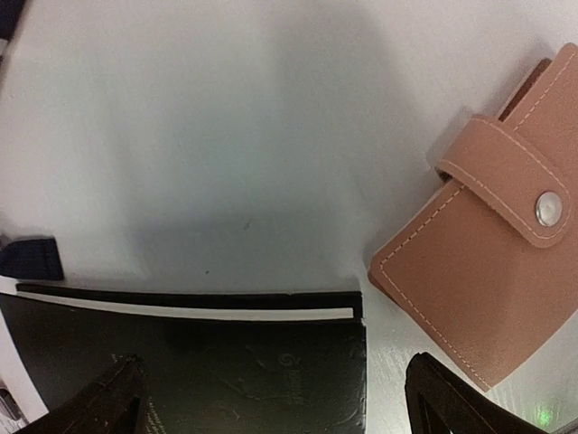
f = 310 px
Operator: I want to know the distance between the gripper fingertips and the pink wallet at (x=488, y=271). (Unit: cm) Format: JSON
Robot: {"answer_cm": 7.0}
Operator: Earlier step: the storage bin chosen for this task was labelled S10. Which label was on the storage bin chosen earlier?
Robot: S10
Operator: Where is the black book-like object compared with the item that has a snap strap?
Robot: Next to it, on the left
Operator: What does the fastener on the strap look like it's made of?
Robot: It looks like shiny, silver-coloured metal.
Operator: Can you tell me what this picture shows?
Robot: A pinkish snap-strap wallet and a black, book-like object lie on a pale surface, with dark gripper fingers at the bottom edge.
